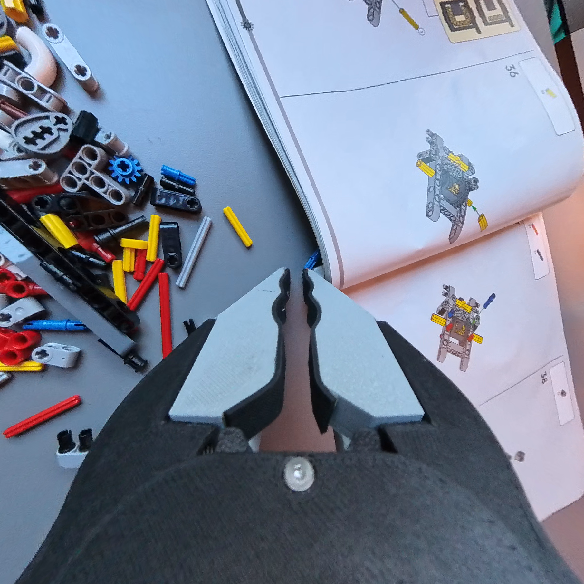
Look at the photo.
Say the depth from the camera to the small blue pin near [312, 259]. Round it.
About 15 cm.

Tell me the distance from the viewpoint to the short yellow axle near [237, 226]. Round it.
About 14 cm.

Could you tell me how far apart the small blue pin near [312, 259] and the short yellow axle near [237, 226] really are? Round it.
About 5 cm.

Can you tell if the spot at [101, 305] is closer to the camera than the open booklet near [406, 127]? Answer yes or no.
Yes.

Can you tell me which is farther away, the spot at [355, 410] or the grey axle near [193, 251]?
The grey axle near [193, 251].

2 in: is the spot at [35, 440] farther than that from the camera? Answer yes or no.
Yes.

